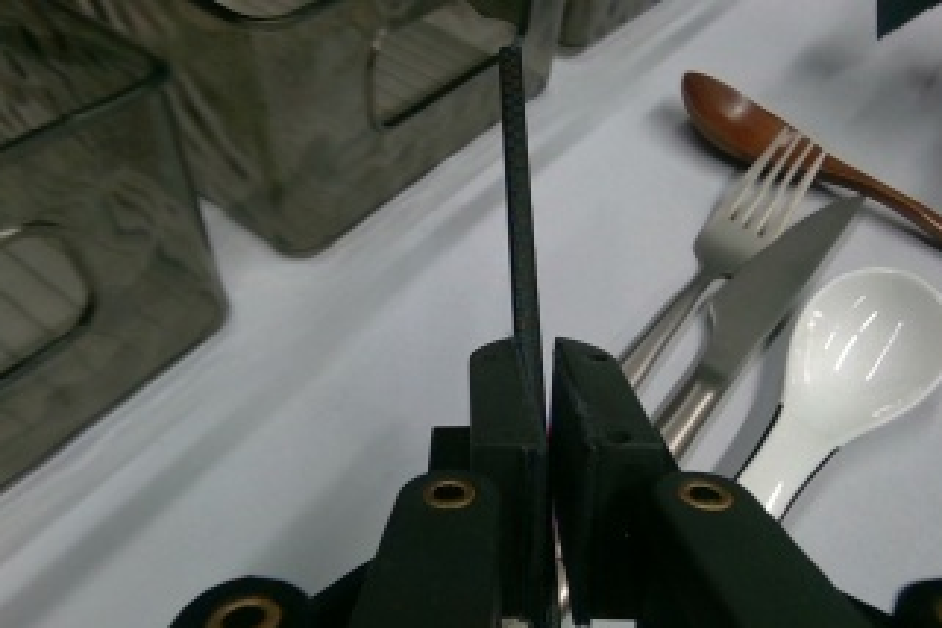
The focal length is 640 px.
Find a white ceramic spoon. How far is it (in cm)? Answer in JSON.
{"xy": [873, 347], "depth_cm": 19.1}
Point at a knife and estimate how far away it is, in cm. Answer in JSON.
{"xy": [752, 303], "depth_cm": 21.0}
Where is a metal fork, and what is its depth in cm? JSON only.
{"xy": [752, 215], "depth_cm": 23.8}
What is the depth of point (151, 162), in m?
0.135
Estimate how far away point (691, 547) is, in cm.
6.3
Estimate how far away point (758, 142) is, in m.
0.249
